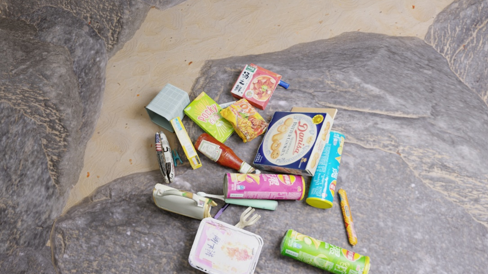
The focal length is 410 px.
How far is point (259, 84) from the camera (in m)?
1.250
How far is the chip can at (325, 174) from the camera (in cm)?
114.0
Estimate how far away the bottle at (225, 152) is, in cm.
119.1
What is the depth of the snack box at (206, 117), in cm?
124.9
